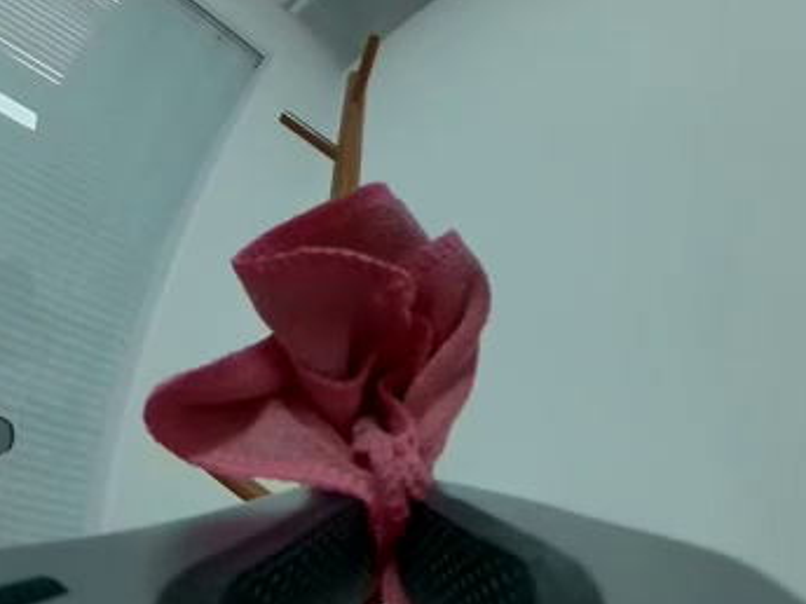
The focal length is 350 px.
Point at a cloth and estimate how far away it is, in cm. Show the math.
Pixel: (347, 401)
Edge pixels: (299, 481), (463, 244)
Size in pixels = sqrt((463 - 299)**2 + (481 - 244)**2) = 288 px
Actual size ~ 8.6 cm
Depth = focal length * actual size / size in pixels = 350 * 8.6 / 288 = 10.5 cm
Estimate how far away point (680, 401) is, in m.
0.275
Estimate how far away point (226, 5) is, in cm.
88.1
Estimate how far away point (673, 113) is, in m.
0.355
